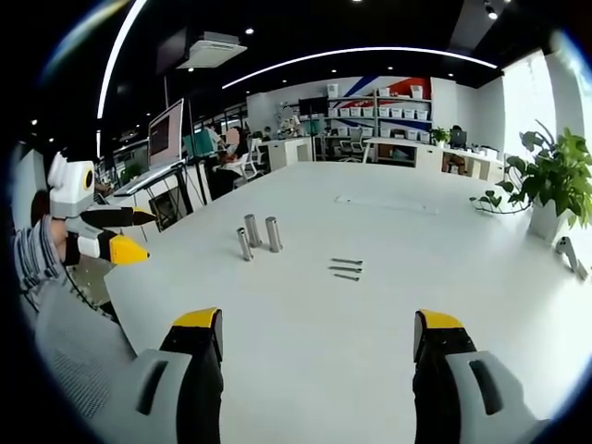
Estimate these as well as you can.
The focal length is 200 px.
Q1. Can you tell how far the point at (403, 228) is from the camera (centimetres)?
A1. about 39.9 cm

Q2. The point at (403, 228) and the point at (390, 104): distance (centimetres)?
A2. about 531.5 cm

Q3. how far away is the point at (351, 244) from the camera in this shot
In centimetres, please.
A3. about 36.7 cm

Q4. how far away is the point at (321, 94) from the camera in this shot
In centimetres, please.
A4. about 475.5 cm

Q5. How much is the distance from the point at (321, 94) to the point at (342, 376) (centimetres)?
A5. about 608.2 cm

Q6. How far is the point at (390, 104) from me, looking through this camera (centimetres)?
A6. about 413.4 cm

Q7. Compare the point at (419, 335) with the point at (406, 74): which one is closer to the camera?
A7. the point at (419, 335)

